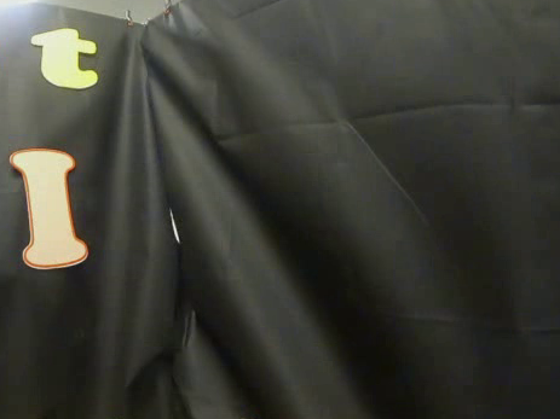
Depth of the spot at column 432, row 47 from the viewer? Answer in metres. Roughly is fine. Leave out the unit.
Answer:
0.62
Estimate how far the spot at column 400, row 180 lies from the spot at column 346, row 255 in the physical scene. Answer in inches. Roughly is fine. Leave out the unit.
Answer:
7
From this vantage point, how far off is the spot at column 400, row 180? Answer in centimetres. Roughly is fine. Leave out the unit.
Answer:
65
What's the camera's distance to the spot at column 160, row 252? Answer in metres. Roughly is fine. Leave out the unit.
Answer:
0.94
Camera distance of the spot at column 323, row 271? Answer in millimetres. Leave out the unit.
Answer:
720
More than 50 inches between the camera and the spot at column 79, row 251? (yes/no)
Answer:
no
